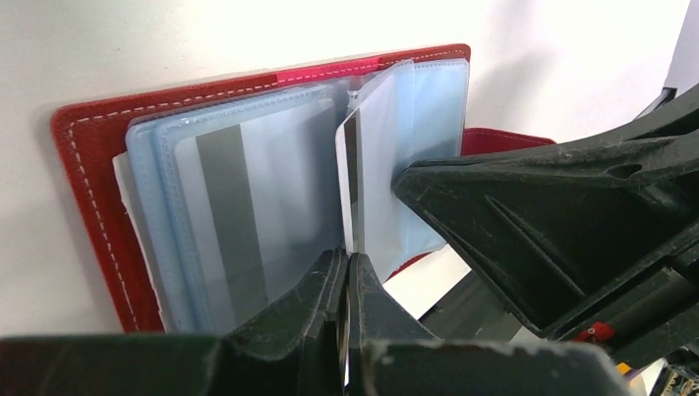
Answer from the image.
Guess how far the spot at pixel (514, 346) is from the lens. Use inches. That's 1.3 inches.
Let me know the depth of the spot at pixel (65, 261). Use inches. It's roughly 4.1 inches from the lens.
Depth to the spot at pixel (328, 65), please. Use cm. It's about 13.9 centimetres away.
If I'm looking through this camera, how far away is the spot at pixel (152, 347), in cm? Its depth is about 3.3 centimetres.
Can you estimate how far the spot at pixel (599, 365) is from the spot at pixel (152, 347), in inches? Around 1.3 inches.
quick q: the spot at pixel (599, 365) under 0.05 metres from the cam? Yep
